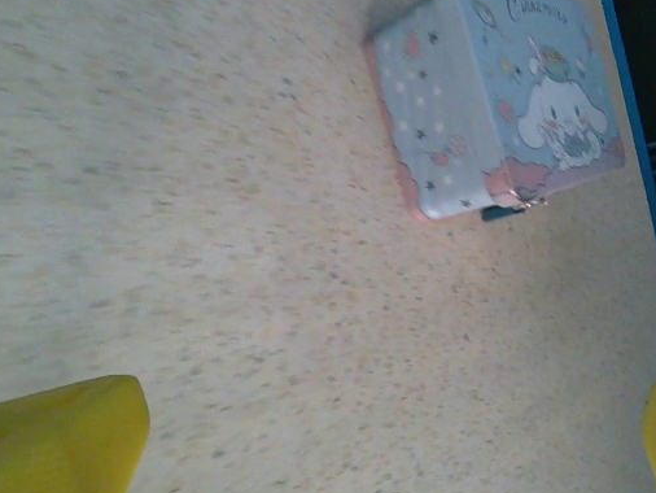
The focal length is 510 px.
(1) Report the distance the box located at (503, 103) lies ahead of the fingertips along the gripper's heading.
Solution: 20.3 cm
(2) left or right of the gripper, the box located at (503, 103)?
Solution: right
